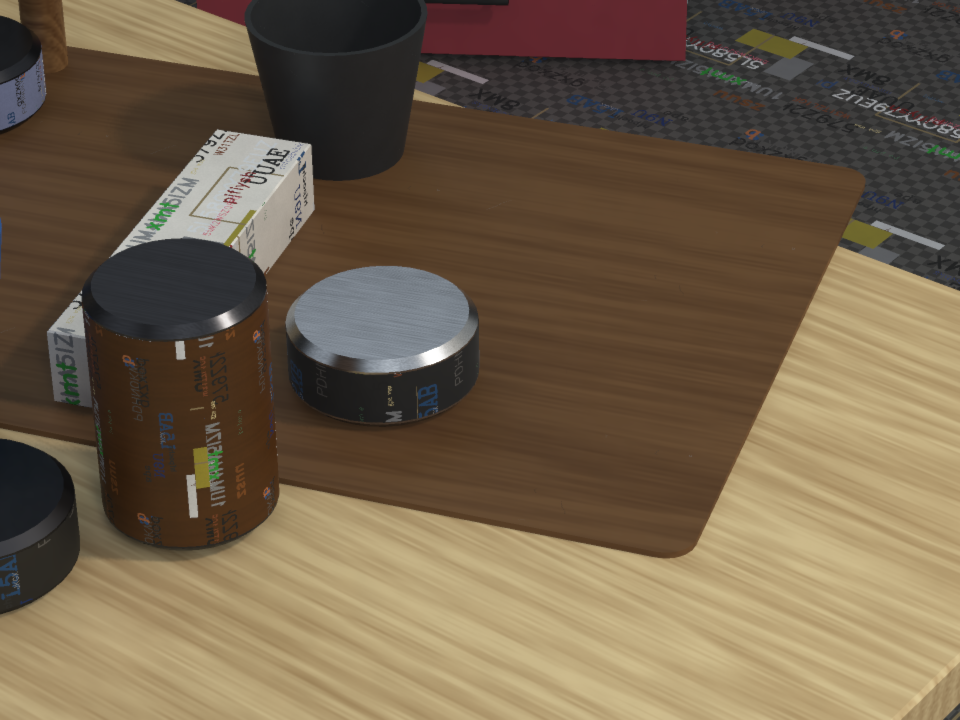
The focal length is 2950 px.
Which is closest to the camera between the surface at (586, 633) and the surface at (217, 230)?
The surface at (586, 633) is closer.

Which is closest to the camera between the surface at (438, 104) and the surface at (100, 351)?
The surface at (100, 351) is closer.

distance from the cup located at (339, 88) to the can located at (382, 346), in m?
My estimate is 0.20 metres.

